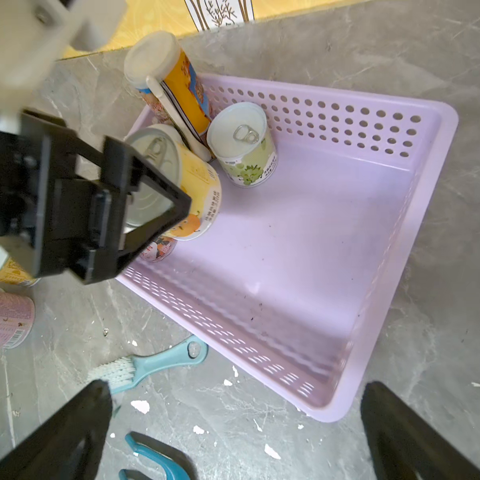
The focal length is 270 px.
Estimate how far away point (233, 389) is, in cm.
28.8
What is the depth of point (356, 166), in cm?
31.9
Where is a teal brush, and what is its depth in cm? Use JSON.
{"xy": [131, 369], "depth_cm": 32.5}
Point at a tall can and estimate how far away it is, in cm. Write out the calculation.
Location: (242, 147)
Endpoints: (215, 153), (271, 137)
Apparent size = √((271 − 215)² + (153 − 137)²) = 58 px
True size ≈ 6.9 cm
Distance = focal length × true size ÷ apparent size = 270 × 6.9 ÷ 58 = 32.1 cm
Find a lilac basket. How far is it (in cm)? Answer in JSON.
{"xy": [283, 284], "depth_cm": 30.4}
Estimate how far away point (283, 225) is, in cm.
32.7
